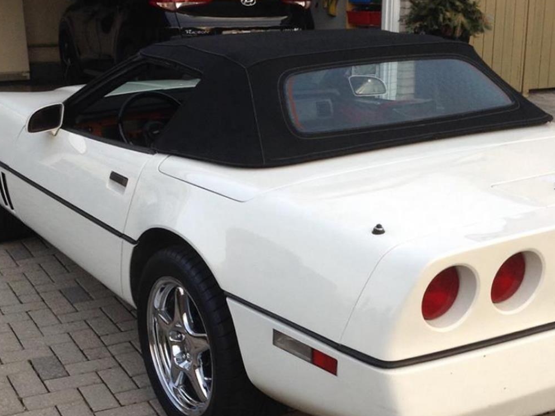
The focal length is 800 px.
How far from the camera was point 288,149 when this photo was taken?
304 cm

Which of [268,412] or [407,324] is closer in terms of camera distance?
[407,324]

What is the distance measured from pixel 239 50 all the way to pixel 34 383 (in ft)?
5.81

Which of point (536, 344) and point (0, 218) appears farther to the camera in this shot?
point (0, 218)

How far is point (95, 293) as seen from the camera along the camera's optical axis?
466 centimetres

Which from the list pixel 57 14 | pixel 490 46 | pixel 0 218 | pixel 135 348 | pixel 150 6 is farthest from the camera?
pixel 57 14

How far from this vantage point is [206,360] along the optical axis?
10.3ft

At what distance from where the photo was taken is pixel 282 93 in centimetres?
321

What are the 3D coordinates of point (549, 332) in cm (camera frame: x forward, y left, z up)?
(248, -84, -39)

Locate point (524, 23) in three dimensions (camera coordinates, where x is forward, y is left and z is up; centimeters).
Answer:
(1044, -317, 238)

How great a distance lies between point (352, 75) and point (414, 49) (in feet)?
1.23

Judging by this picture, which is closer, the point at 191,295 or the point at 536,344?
the point at 536,344

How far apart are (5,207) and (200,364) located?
2.44 meters

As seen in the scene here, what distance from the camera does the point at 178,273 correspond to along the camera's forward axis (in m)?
3.01

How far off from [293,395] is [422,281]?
682 millimetres

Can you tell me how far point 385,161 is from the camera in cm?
306

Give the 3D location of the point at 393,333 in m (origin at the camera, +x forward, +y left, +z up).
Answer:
(2.22, -0.32, -0.35)

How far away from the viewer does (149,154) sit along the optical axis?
3431 millimetres

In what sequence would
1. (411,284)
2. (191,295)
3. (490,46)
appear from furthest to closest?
(490,46) > (191,295) > (411,284)

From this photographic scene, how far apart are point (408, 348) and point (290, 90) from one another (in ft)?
4.46

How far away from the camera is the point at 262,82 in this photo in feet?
10.5

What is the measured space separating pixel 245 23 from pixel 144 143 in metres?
4.18

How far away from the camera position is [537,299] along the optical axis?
2.44 meters
